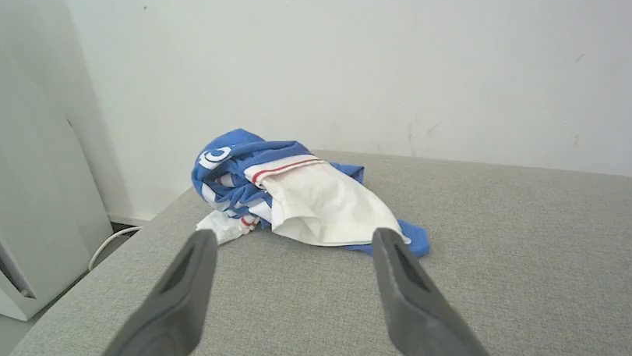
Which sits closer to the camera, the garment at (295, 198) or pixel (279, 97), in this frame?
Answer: the garment at (295, 198)
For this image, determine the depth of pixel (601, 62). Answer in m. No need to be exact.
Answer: 0.58 meters
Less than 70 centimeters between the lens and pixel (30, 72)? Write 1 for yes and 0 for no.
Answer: 0
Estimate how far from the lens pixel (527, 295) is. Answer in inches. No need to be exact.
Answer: 11 inches
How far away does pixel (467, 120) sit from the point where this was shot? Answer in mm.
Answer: 676 millimeters
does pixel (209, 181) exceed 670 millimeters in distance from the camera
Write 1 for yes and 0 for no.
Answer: 0
